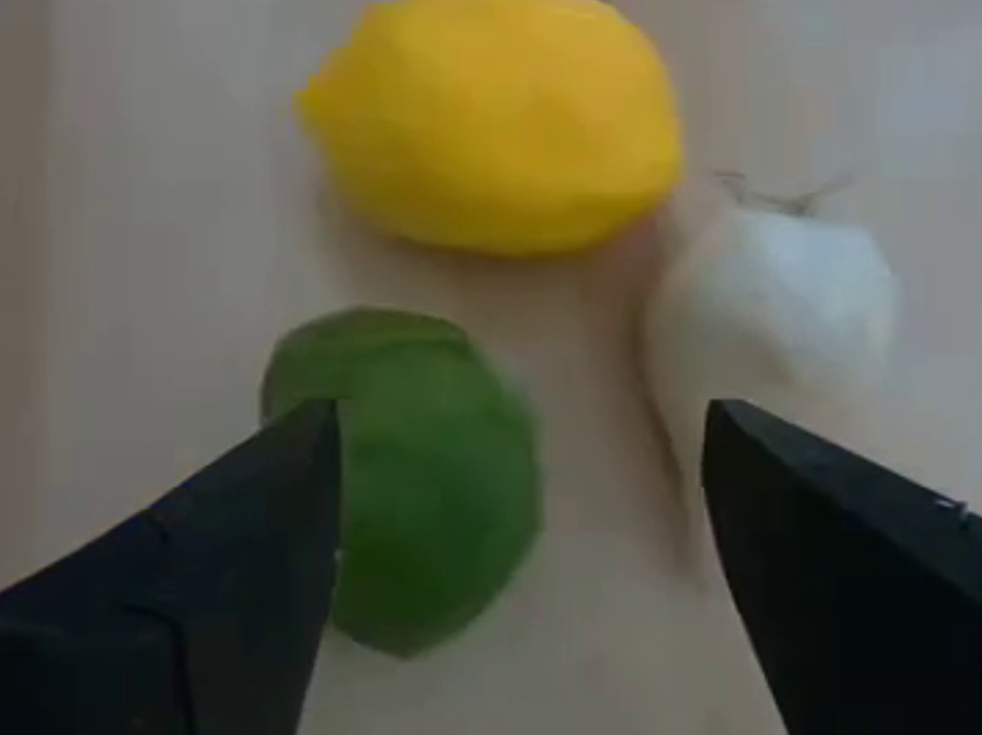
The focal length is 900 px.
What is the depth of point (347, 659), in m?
0.147
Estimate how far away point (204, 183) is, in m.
0.179
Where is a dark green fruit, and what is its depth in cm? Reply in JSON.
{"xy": [416, 474], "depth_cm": 12.8}
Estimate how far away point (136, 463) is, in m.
0.155
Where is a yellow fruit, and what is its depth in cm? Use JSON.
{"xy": [496, 114], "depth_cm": 14.5}
